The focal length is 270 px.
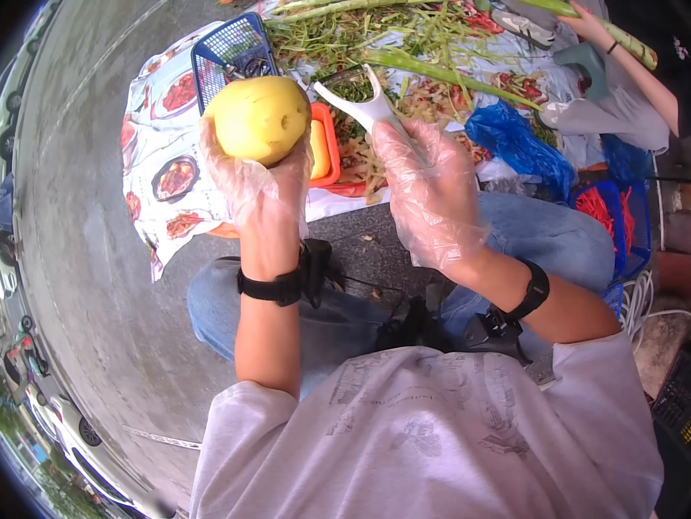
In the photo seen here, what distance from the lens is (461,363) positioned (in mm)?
329

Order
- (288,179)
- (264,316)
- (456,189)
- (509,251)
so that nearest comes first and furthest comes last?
(456,189) → (288,179) → (264,316) → (509,251)

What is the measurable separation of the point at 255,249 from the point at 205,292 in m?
0.126

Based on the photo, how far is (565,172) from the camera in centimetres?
53.1

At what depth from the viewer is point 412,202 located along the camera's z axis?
0.181 meters

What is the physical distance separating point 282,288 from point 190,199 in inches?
28.53

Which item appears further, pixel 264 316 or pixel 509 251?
pixel 509 251

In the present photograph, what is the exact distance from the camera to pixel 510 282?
196mm

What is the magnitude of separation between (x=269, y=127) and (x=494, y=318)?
0.276 meters

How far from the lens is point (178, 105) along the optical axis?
2.304ft

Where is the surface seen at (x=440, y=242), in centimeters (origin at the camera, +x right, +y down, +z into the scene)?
(6.8, -1.3, 18.2)

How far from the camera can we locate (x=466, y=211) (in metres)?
0.183

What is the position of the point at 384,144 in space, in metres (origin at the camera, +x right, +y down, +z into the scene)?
(0.029, -0.086, 0.184)

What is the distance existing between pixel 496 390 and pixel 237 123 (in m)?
0.379

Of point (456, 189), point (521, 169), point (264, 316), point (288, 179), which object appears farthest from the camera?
point (521, 169)

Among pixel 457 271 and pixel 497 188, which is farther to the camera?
pixel 497 188

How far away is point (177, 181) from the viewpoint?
30.63 inches

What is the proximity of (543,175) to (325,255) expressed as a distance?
2.399 feet

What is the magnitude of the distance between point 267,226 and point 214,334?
0.187 m

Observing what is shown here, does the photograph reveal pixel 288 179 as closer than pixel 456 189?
No

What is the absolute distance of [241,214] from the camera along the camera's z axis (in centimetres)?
23.6

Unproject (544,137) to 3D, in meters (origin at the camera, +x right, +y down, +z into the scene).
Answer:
(0.627, -0.391, 0.602)

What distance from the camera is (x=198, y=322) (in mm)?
316
